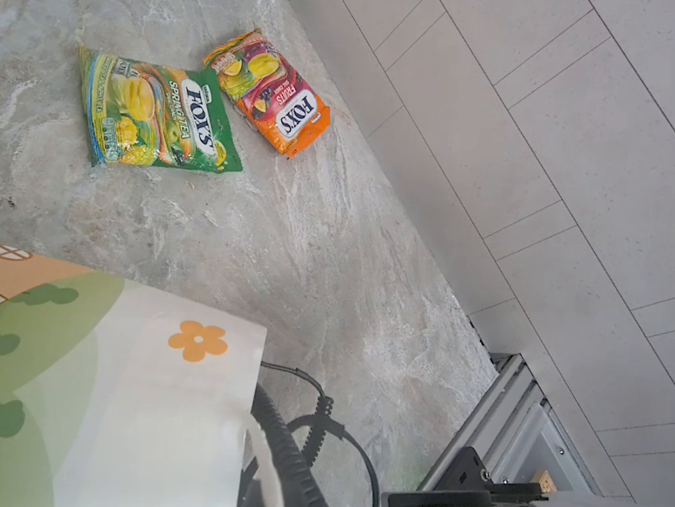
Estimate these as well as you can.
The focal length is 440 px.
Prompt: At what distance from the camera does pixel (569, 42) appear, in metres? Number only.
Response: 0.569

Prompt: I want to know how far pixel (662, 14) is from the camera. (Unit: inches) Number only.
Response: 20.4

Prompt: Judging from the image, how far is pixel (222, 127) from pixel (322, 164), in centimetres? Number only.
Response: 16.0

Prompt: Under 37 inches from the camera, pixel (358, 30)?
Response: yep

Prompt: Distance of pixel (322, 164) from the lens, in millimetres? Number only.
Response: 614

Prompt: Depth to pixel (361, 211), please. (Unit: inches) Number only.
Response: 24.9

